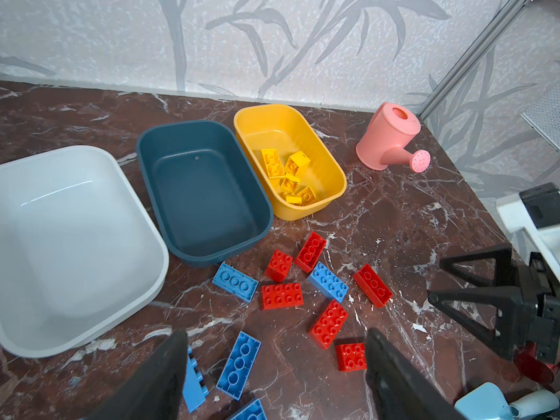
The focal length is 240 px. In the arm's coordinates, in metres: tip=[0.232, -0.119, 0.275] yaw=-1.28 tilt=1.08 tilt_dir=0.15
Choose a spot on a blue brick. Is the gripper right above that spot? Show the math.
Blue brick: pixel (231, 382)
Spot straight below the gripper: (220, 369)
Error right in the picture ≈ 0.015 m
Error up in the picture ≈ -0.014 m
Picture right, in the arm's axes = (cos(yaw), sin(yaw)) = (cos(-1.28), sin(-1.28)) = (0.287, -0.958)
Picture up, in the arm's axes = (-sin(yaw), cos(yaw)) = (0.958, 0.287)
Move = error right * picture right + error up * picture up = 0.015 * (0.287, -0.958) + (-0.014) * (0.958, 0.287) = (-0.009, -0.018) m
Target = tip + move = (0.232, -0.119) + (-0.009, -0.018) = (0.223, -0.137) m
Length of the move = sqrt((-0.009)^2 + (-0.018)^2) = 0.02012 m
Lined up (within 0.02 m)? 0.02012 >= 0.02, so no
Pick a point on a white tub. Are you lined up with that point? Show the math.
White tub: pixel (68, 251)
Spot straight below the gripper: (220, 369)
Error right in the picture ≈ -0.225 m
Error up in the picture ≈ 0.129 m
Picture right, in the arm's axes = (cos(yaw), sin(yaw)) = (cos(-1.28), sin(-1.28)) = (0.287, -0.958)
Picture up, in the arm's axes = (-sin(yaw), cos(yaw)) = (0.958, 0.287)
Move = error right * picture right + error up * picture up = -0.225 * (0.287, -0.958) + 0.129 * (0.958, 0.287) = (0.059, 0.253) m
Target = tip + move = (0.232, -0.119) + (0.059, 0.253) = (0.291, 0.134) m
Length of the move = sqrt(0.059^2 + 0.253^2) = 0.260 m
Lined up (within 0.02 m)? 0.260 >= 0.02, so no
